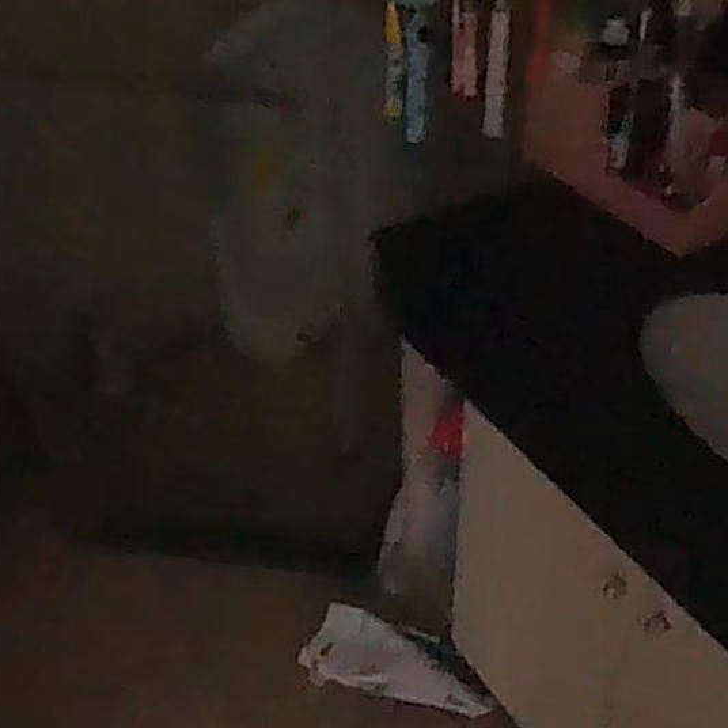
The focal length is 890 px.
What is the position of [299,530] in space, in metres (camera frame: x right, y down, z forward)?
(-0.106, 0.280, 1.518)

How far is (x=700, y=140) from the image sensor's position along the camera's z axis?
1218 millimetres

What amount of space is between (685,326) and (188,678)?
922mm

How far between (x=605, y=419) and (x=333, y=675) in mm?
598

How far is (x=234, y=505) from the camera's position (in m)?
1.522

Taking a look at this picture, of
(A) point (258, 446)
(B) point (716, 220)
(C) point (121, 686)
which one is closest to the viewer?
(B) point (716, 220)

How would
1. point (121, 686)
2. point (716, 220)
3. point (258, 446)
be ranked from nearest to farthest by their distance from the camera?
point (716, 220)
point (121, 686)
point (258, 446)

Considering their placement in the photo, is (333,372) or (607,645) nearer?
(607,645)

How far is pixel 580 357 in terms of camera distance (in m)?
1.264

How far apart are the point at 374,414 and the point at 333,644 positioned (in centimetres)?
39.2

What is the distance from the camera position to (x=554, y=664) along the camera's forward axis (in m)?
1.274

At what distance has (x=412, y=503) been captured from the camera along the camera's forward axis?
4.786ft

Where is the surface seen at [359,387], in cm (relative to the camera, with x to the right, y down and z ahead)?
(-0.6, 4.2, 157.5)

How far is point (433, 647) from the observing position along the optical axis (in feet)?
4.683

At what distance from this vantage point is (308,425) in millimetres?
1578

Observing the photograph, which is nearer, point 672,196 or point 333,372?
point 672,196

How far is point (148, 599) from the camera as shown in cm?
146.7

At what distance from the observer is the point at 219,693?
1.417m

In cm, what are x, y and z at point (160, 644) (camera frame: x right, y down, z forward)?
(-31.5, 44.1, 143.9)

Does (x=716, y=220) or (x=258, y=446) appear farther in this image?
(x=258, y=446)

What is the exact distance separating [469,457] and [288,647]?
0.472m

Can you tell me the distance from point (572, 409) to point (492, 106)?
1.429ft

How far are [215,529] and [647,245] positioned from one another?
828 millimetres
